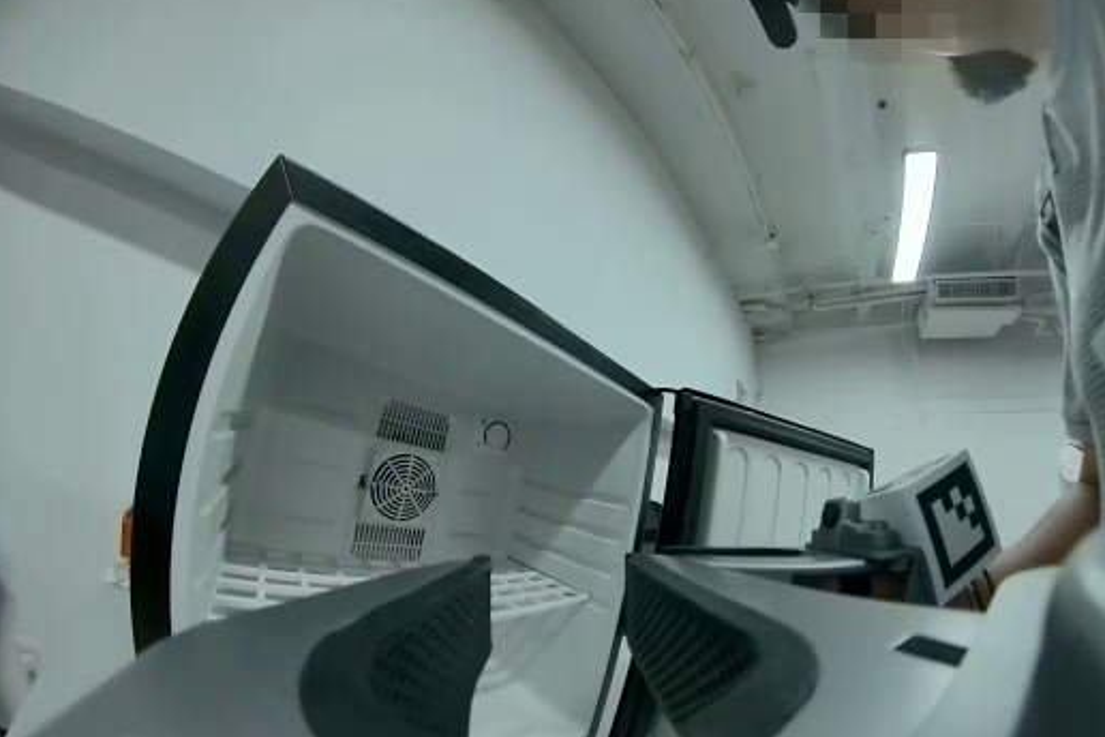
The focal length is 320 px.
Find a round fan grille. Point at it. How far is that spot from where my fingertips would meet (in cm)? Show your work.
Where the fingertips would meet: at (582, 549), depth ≈ 11.0 cm
Round fan grille: at (397, 485), depth ≈ 36.2 cm
Ahead = object depth − fingertip depth = 36.2 − 11.0 = 25.2 cm
Right of the fingertips ≈ -20.5 cm
Down from the fingertips ≈ 5.0 cm
Distance = √(ahead² + right² + down²) = √(25.2² + (-20.5)² + 5.0²) = 32.9 cm
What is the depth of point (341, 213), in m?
0.15
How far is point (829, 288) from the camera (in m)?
2.54
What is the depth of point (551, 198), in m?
1.07
